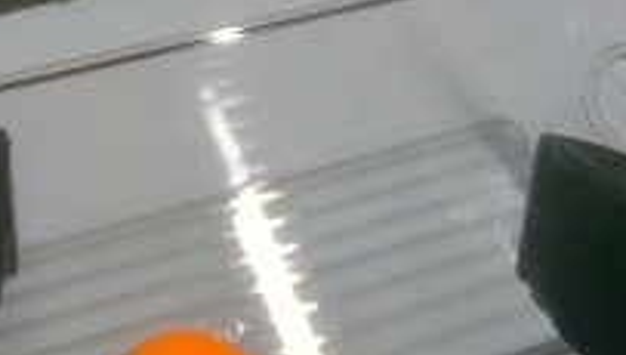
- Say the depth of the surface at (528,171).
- 24.5 cm from the camera.
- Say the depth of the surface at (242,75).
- 18.3 cm from the camera.
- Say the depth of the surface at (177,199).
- 21.8 cm from the camera.
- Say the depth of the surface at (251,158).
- 22.6 cm from the camera.
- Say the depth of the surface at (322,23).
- 18.0 cm from the camera.
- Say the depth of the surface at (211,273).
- 20.7 cm from the camera.
